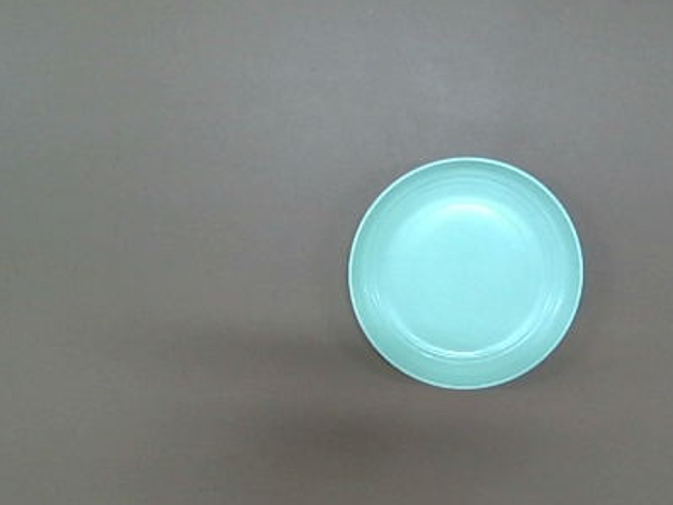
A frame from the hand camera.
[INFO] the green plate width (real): 19.7 cm
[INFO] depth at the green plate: 57.3 cm
